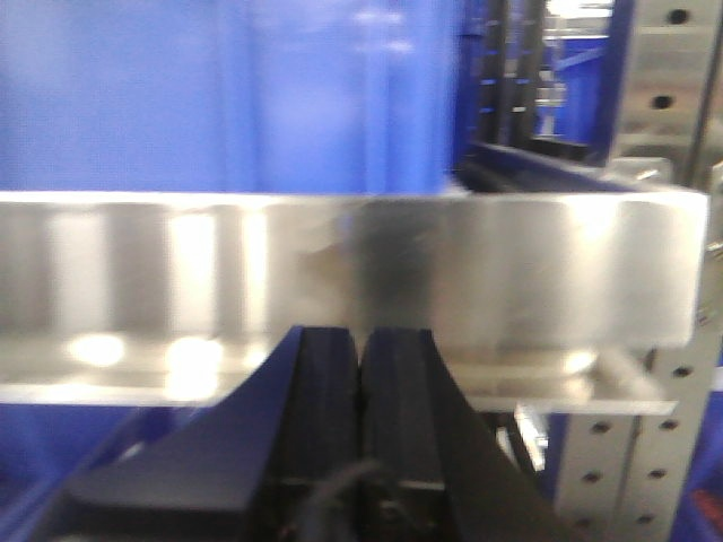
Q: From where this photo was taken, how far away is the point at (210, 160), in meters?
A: 0.264 m
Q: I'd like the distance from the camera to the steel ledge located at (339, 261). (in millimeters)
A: 257 mm
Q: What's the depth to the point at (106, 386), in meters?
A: 0.263 m
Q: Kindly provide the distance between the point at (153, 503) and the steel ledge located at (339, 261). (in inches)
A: 8.0 in
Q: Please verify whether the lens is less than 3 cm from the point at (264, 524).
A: No
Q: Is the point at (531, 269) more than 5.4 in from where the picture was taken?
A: Yes
